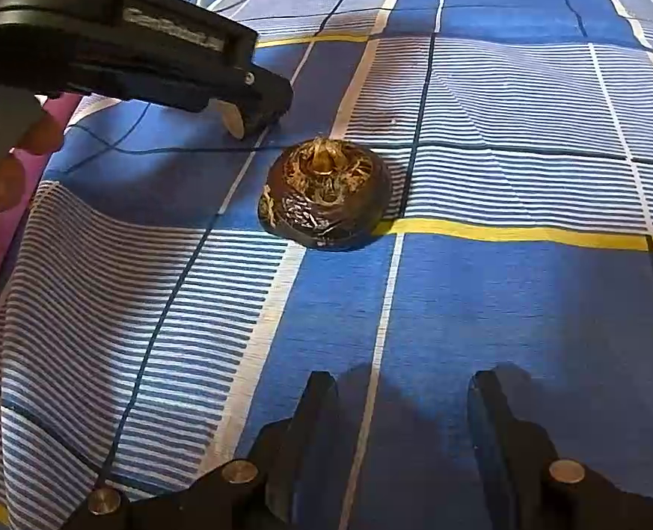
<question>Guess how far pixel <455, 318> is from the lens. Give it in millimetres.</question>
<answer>about 136 millimetres</answer>
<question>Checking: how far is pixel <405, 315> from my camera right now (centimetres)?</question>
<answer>about 14.2 centimetres</answer>
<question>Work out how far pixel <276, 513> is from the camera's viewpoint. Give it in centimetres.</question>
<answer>about 7.5 centimetres</answer>
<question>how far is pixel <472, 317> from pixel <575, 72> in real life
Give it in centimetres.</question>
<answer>about 16.2 centimetres</answer>
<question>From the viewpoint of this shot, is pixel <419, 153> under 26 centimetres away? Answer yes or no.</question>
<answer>yes</answer>
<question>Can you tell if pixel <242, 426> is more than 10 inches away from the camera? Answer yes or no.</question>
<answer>no</answer>
